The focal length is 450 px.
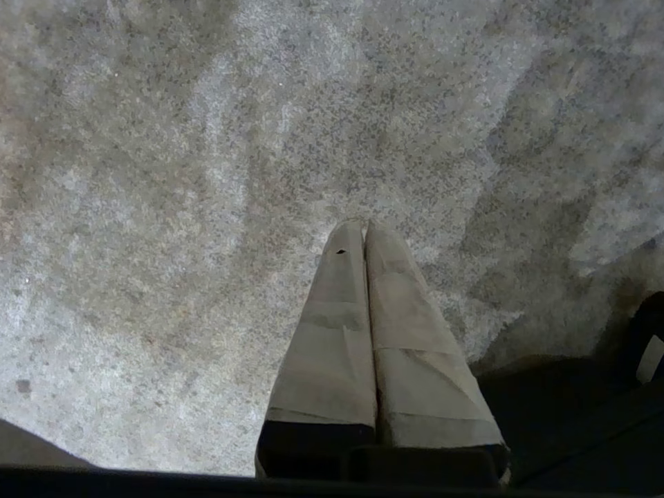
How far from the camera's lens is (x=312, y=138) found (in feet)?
1.34

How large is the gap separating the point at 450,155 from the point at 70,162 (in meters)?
0.36

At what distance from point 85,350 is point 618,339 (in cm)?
59.5

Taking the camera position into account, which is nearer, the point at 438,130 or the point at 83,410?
the point at 438,130

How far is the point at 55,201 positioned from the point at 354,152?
0.30m

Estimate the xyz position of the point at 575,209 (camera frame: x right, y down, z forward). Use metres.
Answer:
(0.230, -0.037, 0.427)

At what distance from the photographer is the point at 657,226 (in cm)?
43.1

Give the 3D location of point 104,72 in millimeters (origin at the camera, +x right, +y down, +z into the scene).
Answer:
(-203, -157, 391)

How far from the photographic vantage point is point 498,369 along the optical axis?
0.50m

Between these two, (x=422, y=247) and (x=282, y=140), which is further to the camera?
(x=422, y=247)

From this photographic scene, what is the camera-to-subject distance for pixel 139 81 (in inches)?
15.49

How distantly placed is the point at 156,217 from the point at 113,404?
264mm

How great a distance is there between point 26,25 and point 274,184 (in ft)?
0.82

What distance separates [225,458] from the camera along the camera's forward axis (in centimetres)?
56.9

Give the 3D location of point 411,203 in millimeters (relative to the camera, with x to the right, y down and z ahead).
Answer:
(76, -44, 429)

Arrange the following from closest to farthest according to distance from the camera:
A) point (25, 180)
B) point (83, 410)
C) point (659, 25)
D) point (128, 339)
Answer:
point (659, 25) < point (25, 180) < point (128, 339) < point (83, 410)

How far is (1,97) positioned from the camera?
40.3cm

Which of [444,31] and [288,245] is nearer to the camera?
[444,31]

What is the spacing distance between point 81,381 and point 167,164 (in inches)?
11.89

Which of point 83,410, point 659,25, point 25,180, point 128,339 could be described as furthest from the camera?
point 83,410

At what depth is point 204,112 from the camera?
1.320 ft

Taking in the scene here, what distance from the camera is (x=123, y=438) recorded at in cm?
56.2

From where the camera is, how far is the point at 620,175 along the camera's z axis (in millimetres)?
413
